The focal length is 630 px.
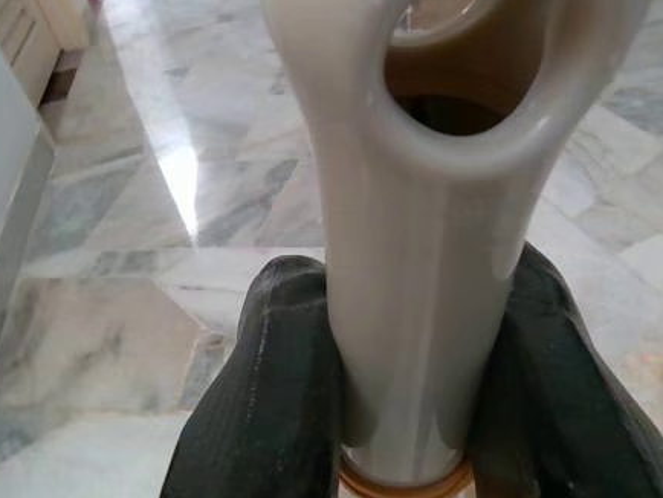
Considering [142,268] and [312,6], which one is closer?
[312,6]

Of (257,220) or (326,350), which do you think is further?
(257,220)

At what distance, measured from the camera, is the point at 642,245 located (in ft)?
3.551

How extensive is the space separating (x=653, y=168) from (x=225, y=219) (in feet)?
2.913

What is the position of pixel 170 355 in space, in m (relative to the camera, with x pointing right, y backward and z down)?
(-0.282, -1.098, 0.186)

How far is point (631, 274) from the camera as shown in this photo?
1041 mm

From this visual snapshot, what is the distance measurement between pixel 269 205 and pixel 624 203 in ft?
2.354

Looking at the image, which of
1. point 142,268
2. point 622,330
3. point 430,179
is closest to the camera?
point 430,179

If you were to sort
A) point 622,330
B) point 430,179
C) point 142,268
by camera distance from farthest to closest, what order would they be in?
1. point 142,268
2. point 622,330
3. point 430,179

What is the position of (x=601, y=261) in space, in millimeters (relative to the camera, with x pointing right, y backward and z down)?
(470, -1072, 23)

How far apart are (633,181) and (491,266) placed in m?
1.293

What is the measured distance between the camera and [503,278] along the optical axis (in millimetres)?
66

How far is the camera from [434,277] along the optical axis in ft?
0.203

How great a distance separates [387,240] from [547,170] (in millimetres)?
17

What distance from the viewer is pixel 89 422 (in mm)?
1026

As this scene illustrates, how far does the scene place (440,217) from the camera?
5.8 cm

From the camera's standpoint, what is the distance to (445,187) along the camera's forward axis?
0.185 feet

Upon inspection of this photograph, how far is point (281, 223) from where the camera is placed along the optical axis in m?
1.304

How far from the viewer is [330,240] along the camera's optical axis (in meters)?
0.065

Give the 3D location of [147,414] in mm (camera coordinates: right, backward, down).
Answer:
(-298, -1016, 269)

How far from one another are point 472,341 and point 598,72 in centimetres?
3.1

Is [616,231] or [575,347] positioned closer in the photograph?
[575,347]

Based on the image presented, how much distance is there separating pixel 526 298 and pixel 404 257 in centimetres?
2.6
